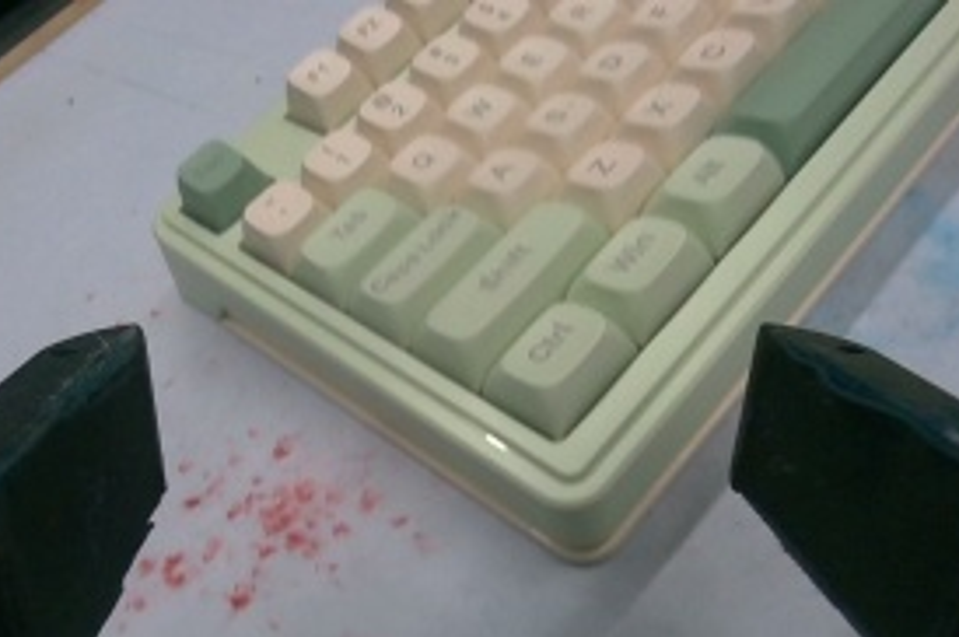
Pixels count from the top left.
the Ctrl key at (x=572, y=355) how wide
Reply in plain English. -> Maybe 2.2cm.
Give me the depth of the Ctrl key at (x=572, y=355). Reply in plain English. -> It's 12.8cm away.
